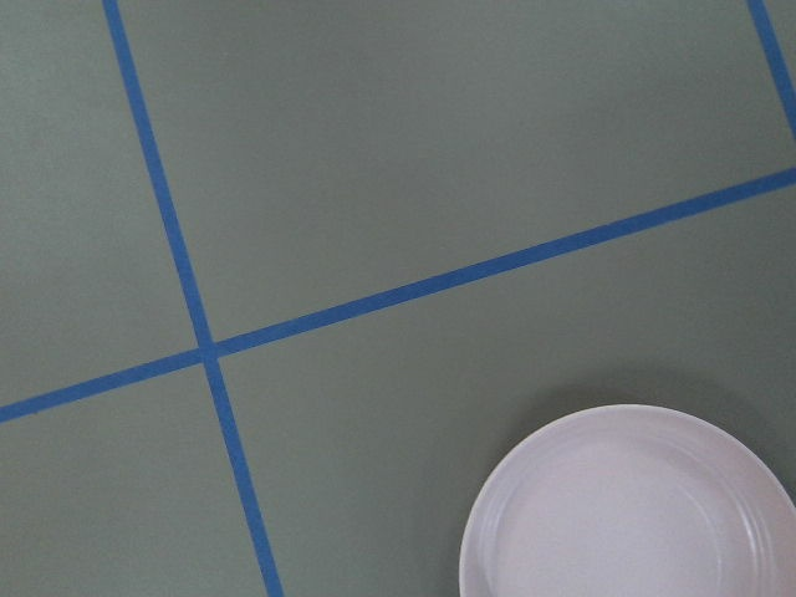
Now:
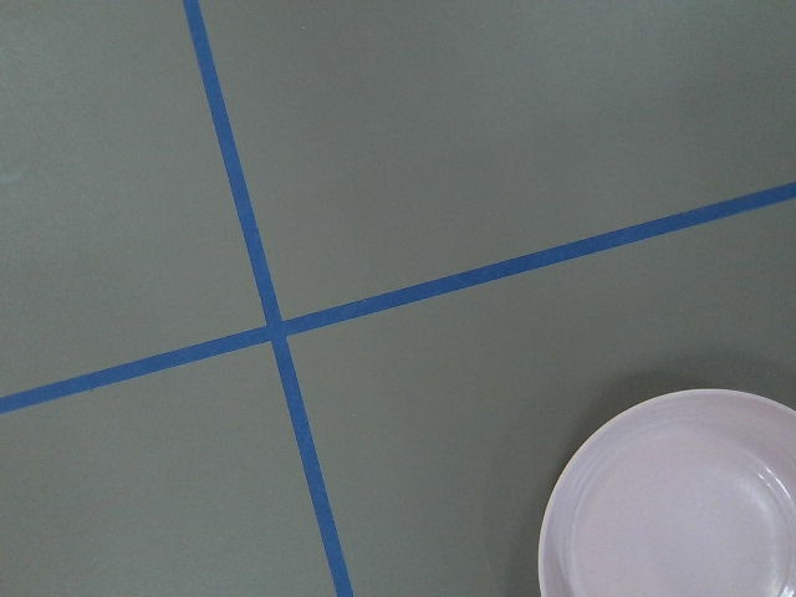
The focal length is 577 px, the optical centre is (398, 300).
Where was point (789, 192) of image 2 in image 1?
[709, 203]
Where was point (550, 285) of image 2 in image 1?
[472, 302]
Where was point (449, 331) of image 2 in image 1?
[375, 349]
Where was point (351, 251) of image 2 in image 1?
[278, 273]
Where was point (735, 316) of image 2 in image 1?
[656, 328]
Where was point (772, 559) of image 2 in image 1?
[696, 568]
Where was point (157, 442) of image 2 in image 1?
[96, 462]
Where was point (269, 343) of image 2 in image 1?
[201, 365]
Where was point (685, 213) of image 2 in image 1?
[605, 227]
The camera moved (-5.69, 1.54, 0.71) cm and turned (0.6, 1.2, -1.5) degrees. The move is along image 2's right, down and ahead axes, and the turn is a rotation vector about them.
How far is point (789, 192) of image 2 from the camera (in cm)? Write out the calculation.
Same point in image 1: (709, 203)
Lens distortion: small
Without the rotation = (709, 203) rotated by (-0.6, -1.2, 1.5) degrees = (695, 218)
Shift in x = 695 - 789 = -94 px
Pixels from centre = 695 - 398 = 297 px
Depth = (focal length * move right - pixels from centre * move ahead) / shift = (577 * (-5.69) - 297 * 0.71) / (-94) = (-3283.13 - 210.87) / (-94) = -3494 / (-94) = 37.2 cm
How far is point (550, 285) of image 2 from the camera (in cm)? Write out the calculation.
Same point in image 1: (472, 302)
Lens distortion: small
Without the rotation = (472, 302) rotated by (-0.6, -1.2, 1.5) degrees = (460, 310)
Shift in x = 460 - 550 = -90 px
Pixels from centre = 460 - 398 = 62 px
Depth = (focal length * move right - pixels from centre * move ahead) / shift = (577 * (-5.69) - 62 * 0.71) / (-90) = (-3283.13 - 44.02) / (-90) = -3327.15 / (-90) = 37.0 cm
